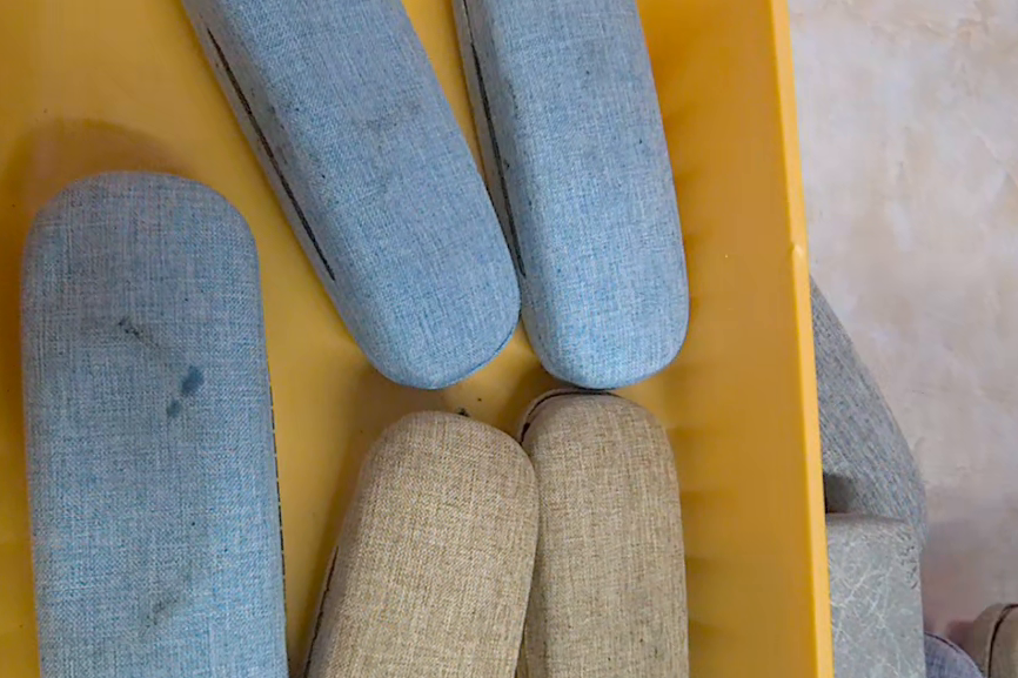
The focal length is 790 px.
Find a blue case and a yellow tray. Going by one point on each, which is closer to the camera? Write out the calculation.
Blue case: pixel (144, 307), depth ≈ 19.5 cm
Yellow tray: pixel (41, 62), depth ≈ 22.3 cm
Depths: 19.5 < 22.3
Closer to the camera: blue case
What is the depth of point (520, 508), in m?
0.234
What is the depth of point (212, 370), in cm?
19.9
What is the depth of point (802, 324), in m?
0.248
